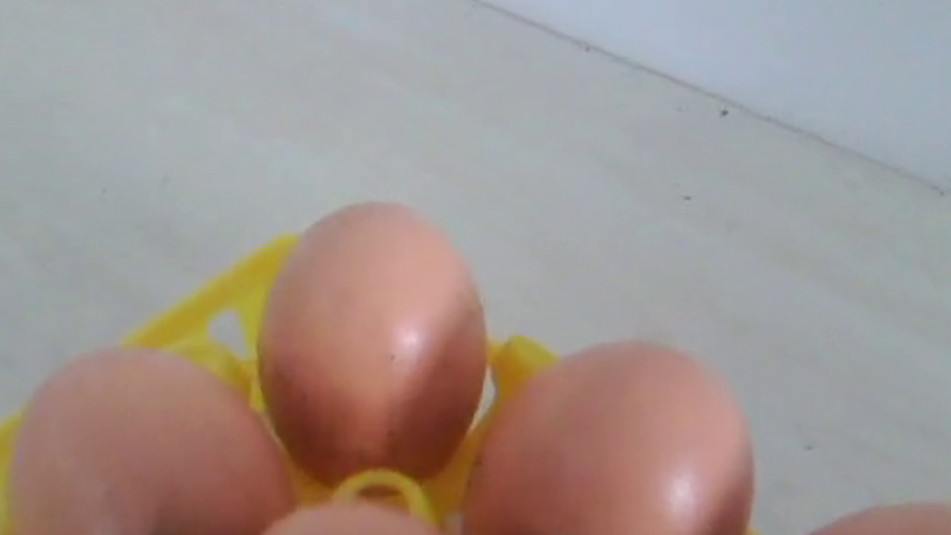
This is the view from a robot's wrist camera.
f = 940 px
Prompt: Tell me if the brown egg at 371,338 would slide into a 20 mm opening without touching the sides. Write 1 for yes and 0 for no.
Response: 0

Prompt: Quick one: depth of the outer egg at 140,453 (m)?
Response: 0.136 m or so.

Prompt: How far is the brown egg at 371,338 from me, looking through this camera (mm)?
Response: It's 155 mm away.

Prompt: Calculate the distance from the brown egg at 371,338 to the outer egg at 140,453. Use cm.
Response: About 4.2 cm, straight-line.

